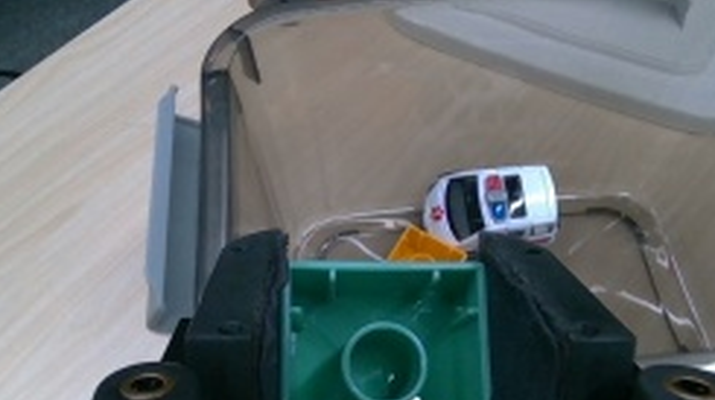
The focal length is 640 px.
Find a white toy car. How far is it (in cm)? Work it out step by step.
Position in the image: (497, 200)
Opposite edges: (423, 209), (555, 204)
Span in the image = √((555 - 423)² + (209 - 204)²) = 132 px
True span ≈ 6.2 cm
Distance from the camera = focal length · true span / span in the image = 640 · 6.2 / 132 = 30.1 cm
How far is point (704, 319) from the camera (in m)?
0.310
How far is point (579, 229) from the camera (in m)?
0.338
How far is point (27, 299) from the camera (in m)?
0.335
